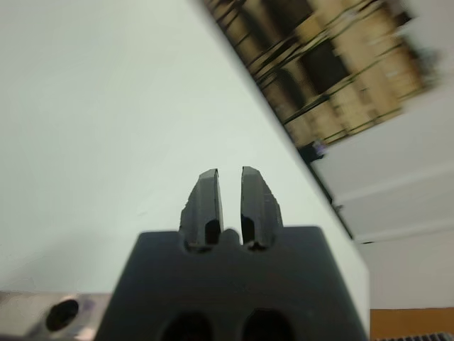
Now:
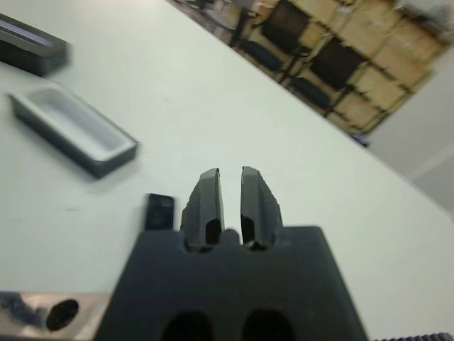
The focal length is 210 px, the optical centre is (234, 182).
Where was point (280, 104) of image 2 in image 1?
[230, 100]
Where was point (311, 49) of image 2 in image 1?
[304, 44]
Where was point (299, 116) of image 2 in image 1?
[249, 123]
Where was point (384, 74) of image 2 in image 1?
[361, 95]
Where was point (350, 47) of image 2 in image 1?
[339, 56]
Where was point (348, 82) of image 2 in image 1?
[328, 91]
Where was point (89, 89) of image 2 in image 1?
out of view
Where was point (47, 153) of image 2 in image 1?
out of view
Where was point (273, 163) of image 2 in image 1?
[171, 193]
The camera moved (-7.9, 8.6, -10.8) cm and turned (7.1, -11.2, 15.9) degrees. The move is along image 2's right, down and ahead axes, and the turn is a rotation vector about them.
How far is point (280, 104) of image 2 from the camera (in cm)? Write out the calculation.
Match in image 1: (230, 100)
Lens distortion: small
With the camera's turn undone = (230, 100) rotated by (-7.1, 11.2, -15.9) degrees = (252, 127)
Disparity in x = 252 - 280 = -28 px
Pixels from centre = 252 - 234 = 18 px
Depth = (focal length × move right - pixels from centre × move ahead) / disparity = (210 × (-7.9) - 18 × (-10.8)) / (-28) = (-1659 - (-194.4)) / (-28) = -1464.6 / (-28) = 52.3 cm
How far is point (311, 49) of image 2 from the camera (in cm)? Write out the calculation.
Match in image 1: (304, 44)
Lens distortion: small
With the camera's turn undone = (304, 44) rotated by (-7.1, 11.2, -15.9) degrees = (307, 52)
Disparity in x = 307 - 311 = -4 px, too small to triangulate
Estimated depth ≈ 244.0 cm
